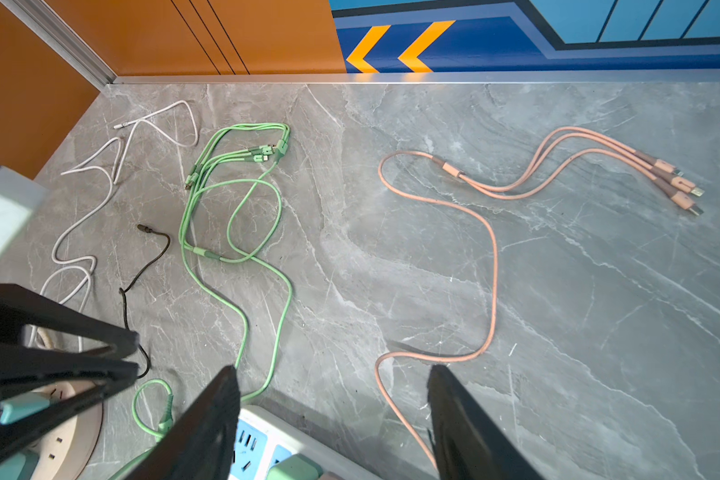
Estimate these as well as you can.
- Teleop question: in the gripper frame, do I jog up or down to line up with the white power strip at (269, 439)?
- Shift down.
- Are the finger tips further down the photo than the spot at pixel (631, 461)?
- No.
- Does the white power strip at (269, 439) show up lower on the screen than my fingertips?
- Yes.
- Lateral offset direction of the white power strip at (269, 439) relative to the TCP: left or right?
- left
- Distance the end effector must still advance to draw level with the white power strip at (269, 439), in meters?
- Around 0.082 m to go.
